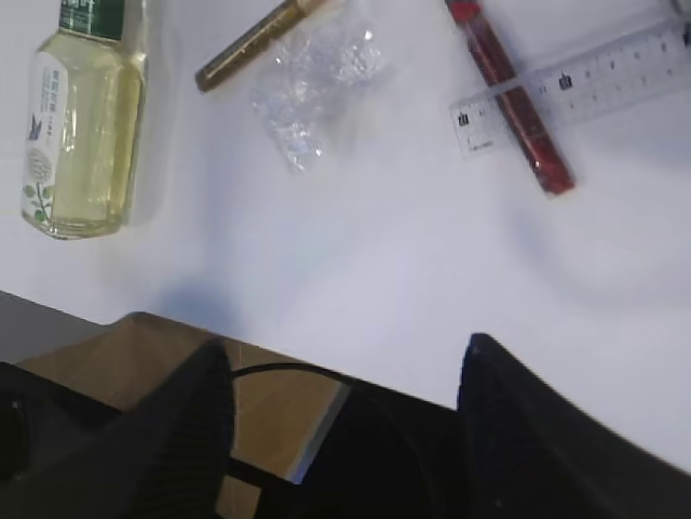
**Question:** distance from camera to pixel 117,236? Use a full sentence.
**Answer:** From the viewpoint of this photo, pixel 117,236 is 45 centimeters away.

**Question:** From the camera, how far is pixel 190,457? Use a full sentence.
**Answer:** From the viewpoint of this photo, pixel 190,457 is 9 centimeters away.

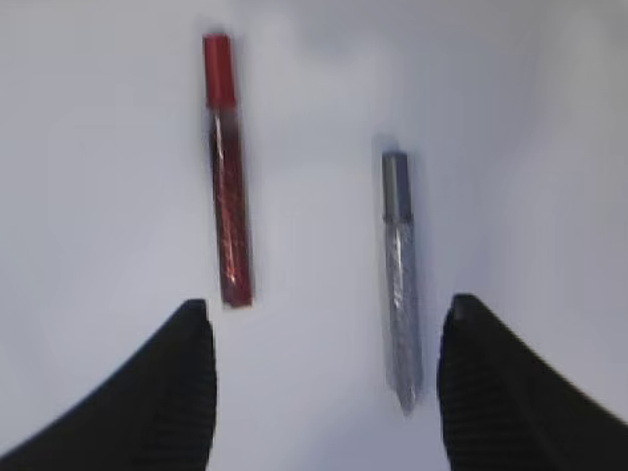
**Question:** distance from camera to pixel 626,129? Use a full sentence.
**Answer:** From the viewpoint of this photo, pixel 626,129 is 30 centimeters away.

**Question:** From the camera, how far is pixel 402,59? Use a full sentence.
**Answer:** From the viewpoint of this photo, pixel 402,59 is 29 centimeters away.

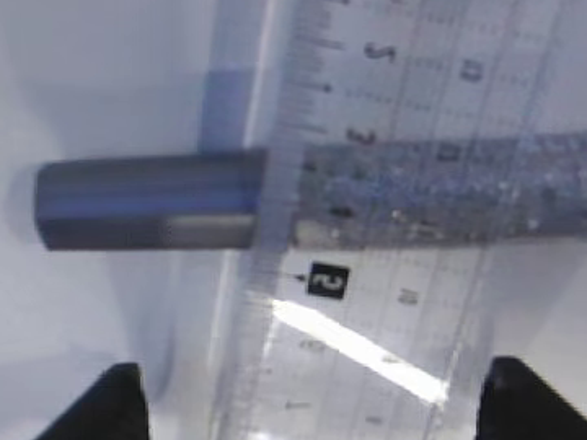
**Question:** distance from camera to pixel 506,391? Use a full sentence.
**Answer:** From the viewpoint of this photo, pixel 506,391 is 10 centimeters away.

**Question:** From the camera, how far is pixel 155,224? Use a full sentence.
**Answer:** From the viewpoint of this photo, pixel 155,224 is 10 centimeters away.

